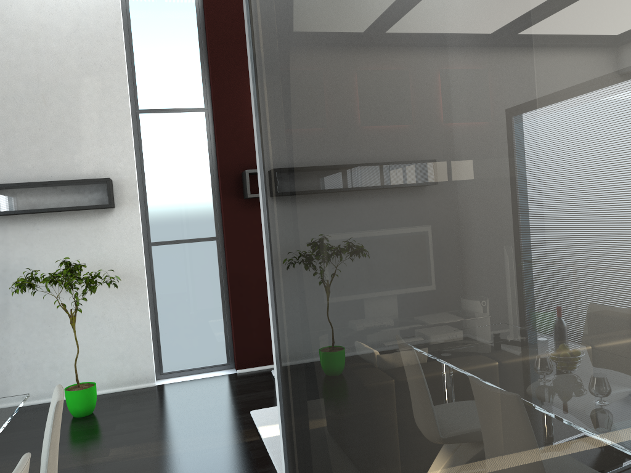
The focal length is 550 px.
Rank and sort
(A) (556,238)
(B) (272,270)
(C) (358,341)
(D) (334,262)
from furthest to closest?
(B) (272,270) → (D) (334,262) → (C) (358,341) → (A) (556,238)

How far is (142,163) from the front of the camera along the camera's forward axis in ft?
20.2

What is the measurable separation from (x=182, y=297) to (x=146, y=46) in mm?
2867

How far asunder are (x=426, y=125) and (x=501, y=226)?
21 centimetres

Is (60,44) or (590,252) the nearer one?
(590,252)

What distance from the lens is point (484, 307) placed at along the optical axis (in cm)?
64

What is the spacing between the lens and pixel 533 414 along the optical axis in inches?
22.3

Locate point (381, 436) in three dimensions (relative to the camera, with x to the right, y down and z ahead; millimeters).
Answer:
(122, 372, 1012)

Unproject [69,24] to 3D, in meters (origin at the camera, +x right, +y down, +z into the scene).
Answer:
(-2.58, -2.23, 5.74)

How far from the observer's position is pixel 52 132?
5.71 meters

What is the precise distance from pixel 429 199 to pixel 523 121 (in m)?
0.22

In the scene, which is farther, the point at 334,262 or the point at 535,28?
the point at 334,262

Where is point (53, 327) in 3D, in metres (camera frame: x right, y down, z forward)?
(-2.75, 0.96, 5.75)

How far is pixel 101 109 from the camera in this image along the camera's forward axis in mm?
5836

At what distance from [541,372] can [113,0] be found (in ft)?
21.0

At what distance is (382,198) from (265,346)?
5652mm

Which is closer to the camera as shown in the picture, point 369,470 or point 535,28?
point 535,28

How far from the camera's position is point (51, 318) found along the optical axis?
5738 mm

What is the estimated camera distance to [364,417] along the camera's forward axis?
3.59 ft

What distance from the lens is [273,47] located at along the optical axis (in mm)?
1599

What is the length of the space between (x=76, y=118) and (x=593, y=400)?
613cm

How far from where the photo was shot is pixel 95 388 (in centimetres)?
524

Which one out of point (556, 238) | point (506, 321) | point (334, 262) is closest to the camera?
point (556, 238)
